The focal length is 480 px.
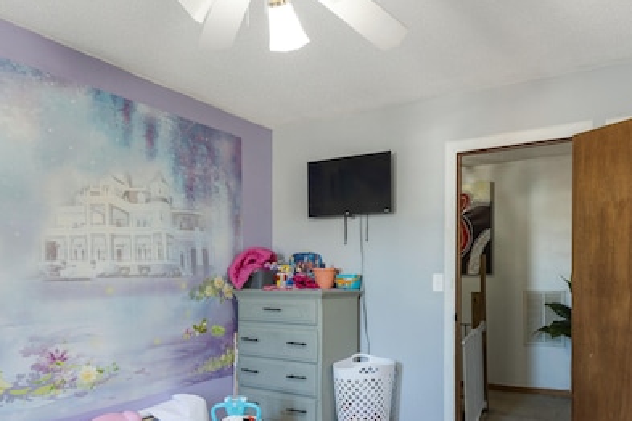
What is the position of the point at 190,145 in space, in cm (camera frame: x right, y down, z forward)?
(-78, -40, 335)

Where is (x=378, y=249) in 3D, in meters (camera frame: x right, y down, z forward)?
(0.45, 0.28, 3.33)

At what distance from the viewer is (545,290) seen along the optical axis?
4342 mm

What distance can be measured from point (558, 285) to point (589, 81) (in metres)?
2.33

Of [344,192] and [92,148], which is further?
[344,192]

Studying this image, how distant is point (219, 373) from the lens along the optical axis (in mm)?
3352

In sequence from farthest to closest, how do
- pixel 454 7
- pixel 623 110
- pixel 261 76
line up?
pixel 261 76 → pixel 623 110 → pixel 454 7

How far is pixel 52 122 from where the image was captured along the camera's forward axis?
2663 millimetres

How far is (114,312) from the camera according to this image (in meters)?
2.81

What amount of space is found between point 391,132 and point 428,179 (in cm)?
44

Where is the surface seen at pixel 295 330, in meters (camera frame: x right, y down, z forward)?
(-0.12, 0.78, 3.12)

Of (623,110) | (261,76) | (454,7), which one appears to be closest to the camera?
(454,7)

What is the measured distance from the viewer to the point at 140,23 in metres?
2.45

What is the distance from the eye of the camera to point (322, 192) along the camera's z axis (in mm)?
3557

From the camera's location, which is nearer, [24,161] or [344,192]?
[24,161]

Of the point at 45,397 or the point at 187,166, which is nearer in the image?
the point at 45,397

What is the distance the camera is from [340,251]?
3.53 m

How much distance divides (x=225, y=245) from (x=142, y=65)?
1.22m

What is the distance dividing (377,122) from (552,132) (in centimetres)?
119

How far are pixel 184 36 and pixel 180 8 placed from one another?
0.25 meters

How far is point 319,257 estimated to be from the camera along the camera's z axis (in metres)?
3.60

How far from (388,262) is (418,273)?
9.6 inches

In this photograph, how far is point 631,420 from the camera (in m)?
2.11
